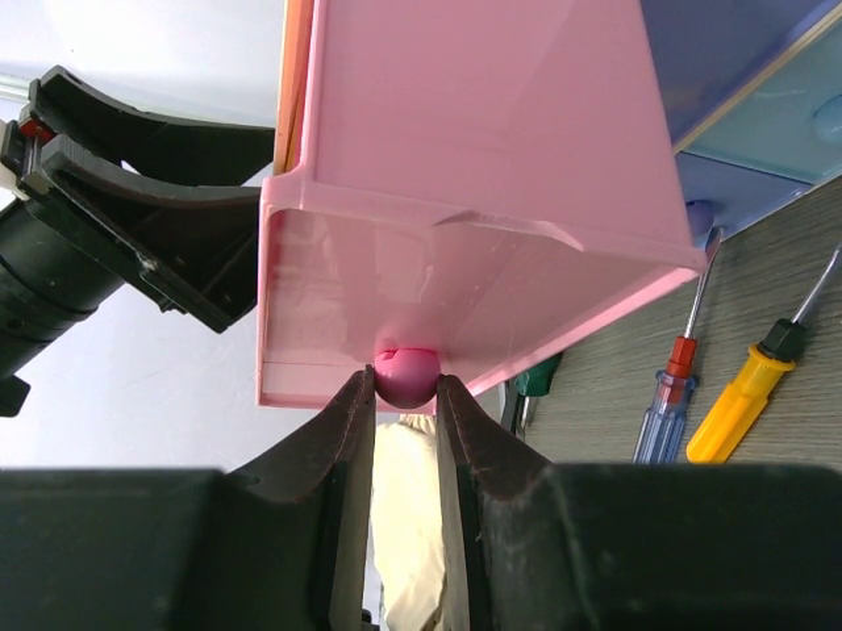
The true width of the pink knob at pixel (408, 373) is 1.7 cm.
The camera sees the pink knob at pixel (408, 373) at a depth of 13.7 cm.
